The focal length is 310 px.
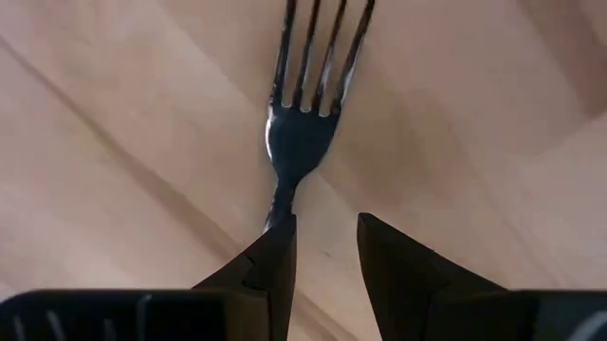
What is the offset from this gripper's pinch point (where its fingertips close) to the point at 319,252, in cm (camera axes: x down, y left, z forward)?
(1.4, 0.3, 1.3)

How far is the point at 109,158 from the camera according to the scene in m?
0.11

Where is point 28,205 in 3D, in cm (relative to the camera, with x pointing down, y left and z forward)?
(1.4, 10.9, 12.2)

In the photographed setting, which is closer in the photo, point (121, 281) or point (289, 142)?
point (289, 142)

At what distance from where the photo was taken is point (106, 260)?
12.9 cm

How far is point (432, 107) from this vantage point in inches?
4.01

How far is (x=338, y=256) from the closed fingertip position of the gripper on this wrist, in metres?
0.02

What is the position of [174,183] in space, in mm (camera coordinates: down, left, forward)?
(5, 47, 115)

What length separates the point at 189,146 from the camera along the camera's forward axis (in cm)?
11.0

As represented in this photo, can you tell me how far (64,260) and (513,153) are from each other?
182 mm

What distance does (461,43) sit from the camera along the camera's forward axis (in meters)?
0.10

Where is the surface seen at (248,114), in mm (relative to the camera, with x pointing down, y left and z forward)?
(-20, 18, 105)

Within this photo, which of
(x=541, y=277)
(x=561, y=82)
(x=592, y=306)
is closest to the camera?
(x=592, y=306)

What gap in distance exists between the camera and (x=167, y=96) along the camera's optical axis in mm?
105

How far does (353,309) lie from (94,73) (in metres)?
0.13

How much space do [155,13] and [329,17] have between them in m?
0.06

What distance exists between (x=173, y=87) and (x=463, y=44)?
0.10 meters

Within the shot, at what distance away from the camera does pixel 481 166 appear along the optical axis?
10.8cm

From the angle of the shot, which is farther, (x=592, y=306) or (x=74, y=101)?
(x=74, y=101)

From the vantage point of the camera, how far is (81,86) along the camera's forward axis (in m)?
0.10

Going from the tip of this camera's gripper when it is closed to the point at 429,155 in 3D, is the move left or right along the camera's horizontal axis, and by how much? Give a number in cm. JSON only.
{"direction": "right", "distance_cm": 3.4}

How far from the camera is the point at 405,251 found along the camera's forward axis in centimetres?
7.6

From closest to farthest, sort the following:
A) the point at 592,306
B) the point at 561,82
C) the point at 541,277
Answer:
the point at 592,306
the point at 561,82
the point at 541,277

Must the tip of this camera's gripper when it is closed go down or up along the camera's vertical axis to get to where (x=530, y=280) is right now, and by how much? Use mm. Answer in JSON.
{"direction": "down", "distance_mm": 25}

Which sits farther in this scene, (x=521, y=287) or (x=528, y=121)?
(x=521, y=287)

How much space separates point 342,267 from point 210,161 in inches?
2.62
